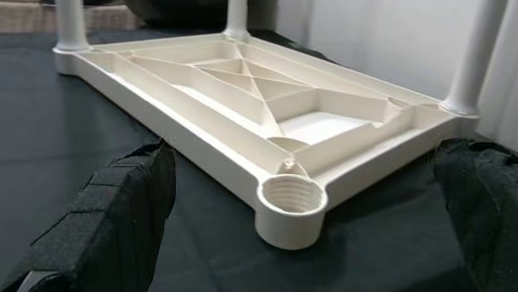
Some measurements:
<question>Looking at the picture, what's the actual width of the empty threaded socket?</question>
<answer>roughly 5.1 cm</answer>
<question>Depth of the empty threaded socket from the viewer?</question>
<answer>roughly 30.5 cm</answer>
